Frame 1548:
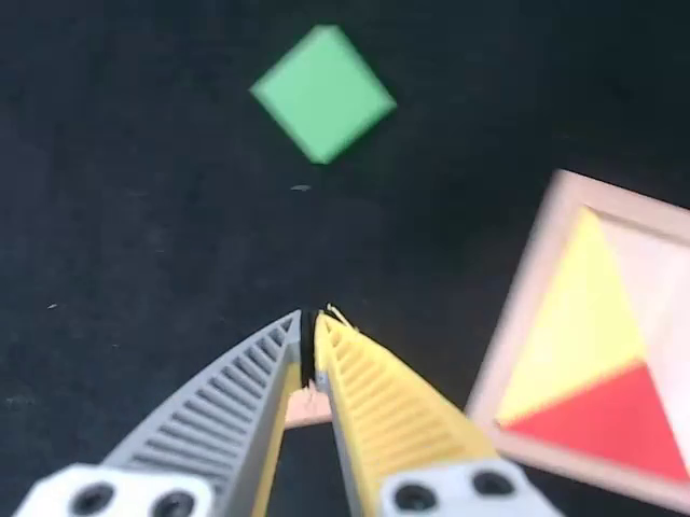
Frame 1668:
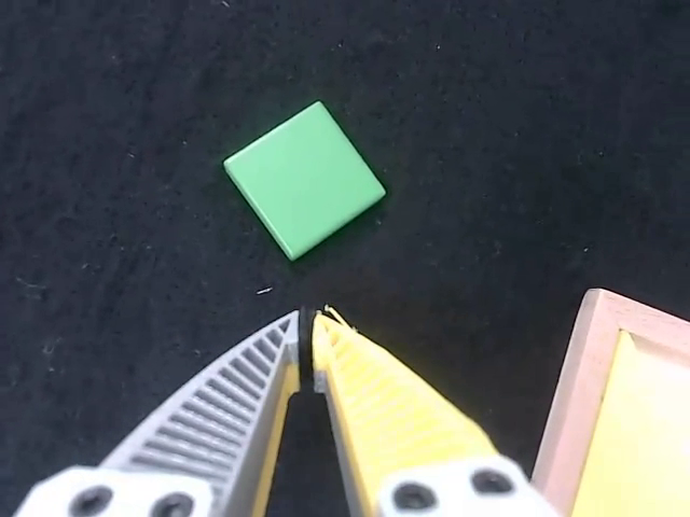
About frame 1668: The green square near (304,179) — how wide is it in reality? 1.4 in
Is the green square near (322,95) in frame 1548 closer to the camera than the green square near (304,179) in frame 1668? no
